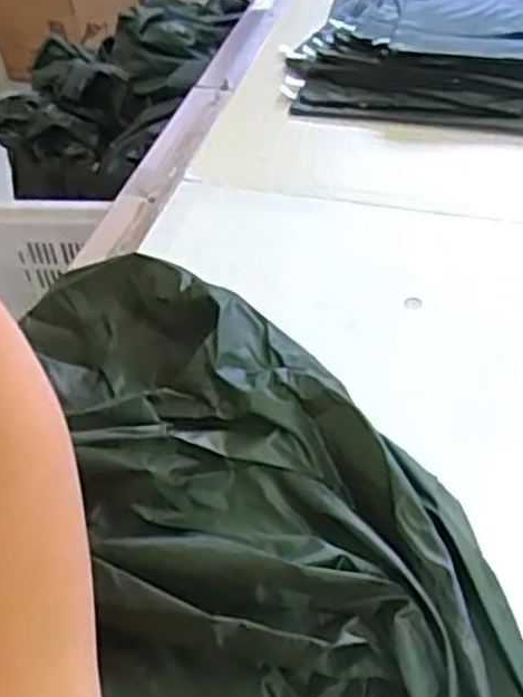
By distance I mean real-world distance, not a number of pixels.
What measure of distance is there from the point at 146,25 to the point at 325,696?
1337 mm

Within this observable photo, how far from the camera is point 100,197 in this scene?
4.740 ft

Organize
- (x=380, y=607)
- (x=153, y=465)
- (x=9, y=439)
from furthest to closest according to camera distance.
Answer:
(x=153, y=465), (x=380, y=607), (x=9, y=439)

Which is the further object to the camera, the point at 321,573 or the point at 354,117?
the point at 354,117

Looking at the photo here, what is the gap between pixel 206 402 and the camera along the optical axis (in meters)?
0.454

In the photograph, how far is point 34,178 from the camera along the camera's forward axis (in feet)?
4.873

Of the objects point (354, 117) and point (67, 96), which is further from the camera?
point (67, 96)

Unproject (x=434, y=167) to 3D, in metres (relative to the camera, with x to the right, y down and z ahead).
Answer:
(0.165, -0.172, 0.768)

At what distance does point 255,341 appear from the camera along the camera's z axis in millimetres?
472

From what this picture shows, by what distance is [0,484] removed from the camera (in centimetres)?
30.9

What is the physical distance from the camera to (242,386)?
0.446 m

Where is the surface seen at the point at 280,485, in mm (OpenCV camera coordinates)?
(10, 75, 430)

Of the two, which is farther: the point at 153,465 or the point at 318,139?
the point at 318,139

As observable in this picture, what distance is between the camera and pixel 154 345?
0.538 meters

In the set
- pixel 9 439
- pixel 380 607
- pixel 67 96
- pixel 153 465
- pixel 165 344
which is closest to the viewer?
pixel 9 439

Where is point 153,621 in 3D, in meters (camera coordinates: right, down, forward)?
(-0.053, 0.135, 0.389)

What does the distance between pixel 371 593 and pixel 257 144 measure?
54.0 cm

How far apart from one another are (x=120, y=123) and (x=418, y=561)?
1.251m

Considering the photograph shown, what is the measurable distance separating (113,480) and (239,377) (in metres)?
0.089

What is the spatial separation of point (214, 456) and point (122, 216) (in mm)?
360

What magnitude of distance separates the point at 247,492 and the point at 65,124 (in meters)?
1.196

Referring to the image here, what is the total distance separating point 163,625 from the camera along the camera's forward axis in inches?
15.26

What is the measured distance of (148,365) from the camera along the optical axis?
531mm
